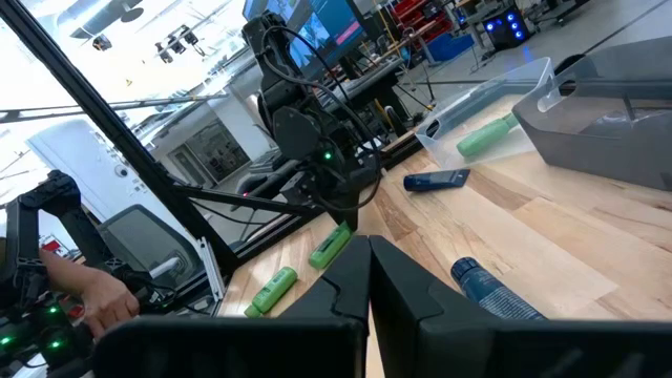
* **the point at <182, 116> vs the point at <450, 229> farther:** point at <182, 116>
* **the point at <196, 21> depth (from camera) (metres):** 3.92
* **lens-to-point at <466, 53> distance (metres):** 4.41
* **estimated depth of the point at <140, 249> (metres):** 1.67
